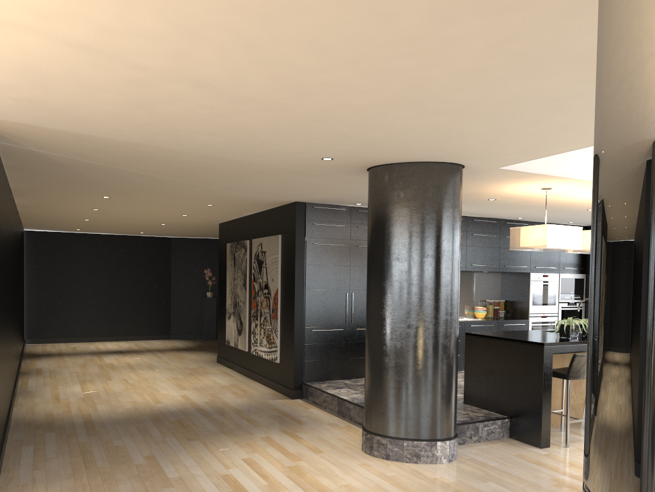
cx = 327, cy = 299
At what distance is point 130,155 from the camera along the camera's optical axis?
197 inches

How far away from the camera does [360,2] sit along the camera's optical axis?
2181 mm

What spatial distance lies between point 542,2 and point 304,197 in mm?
5369

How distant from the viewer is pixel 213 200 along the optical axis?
25.6 feet

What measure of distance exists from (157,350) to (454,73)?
11219 millimetres

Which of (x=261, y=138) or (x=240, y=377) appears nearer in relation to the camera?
(x=261, y=138)

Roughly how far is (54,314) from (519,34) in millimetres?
13756

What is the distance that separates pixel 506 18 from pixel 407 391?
11.4ft

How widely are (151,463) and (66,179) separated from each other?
132 inches

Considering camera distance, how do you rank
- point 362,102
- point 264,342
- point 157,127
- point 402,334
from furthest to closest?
1. point 264,342
2. point 402,334
3. point 157,127
4. point 362,102

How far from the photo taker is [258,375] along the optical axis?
9.06 m

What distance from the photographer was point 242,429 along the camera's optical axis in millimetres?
6235

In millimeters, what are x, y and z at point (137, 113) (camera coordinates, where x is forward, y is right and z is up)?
(3718, -1249, 1226)

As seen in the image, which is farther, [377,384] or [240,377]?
[240,377]

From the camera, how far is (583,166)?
582 cm

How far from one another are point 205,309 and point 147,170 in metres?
9.56

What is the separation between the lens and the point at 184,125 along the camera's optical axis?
3.98 metres

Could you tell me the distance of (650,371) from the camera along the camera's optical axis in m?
0.38

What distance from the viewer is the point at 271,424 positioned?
647 centimetres

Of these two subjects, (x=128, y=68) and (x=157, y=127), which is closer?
(x=128, y=68)

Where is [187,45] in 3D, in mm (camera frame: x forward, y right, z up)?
(2616, -648, 1177)

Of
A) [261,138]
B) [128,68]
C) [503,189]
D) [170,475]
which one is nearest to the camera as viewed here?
[128,68]

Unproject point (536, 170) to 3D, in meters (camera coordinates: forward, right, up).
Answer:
(5.53, 2.05, 1.27)
